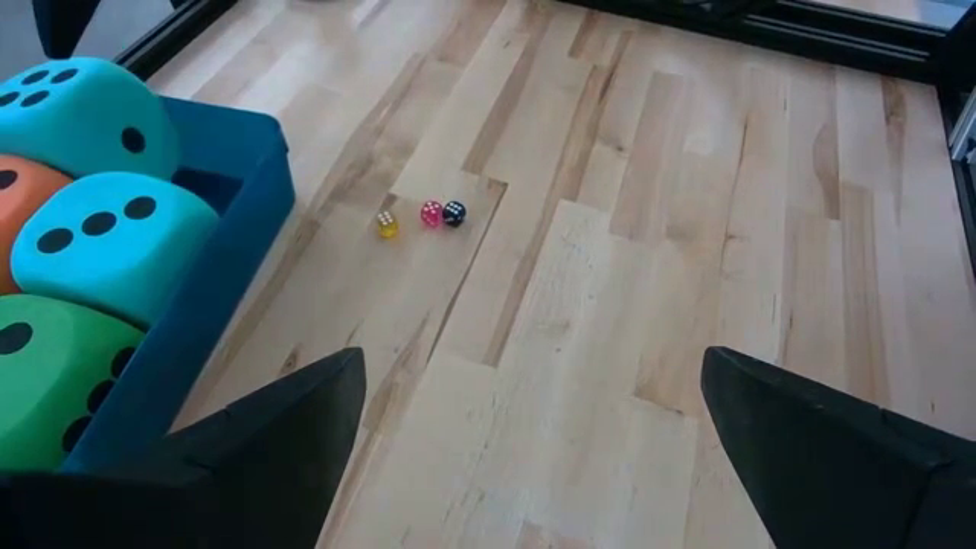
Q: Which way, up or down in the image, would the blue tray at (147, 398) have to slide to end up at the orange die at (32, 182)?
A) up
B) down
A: A) up
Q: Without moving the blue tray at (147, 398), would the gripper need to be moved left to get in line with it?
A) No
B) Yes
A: B) Yes
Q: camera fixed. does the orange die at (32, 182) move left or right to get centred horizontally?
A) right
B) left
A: A) right
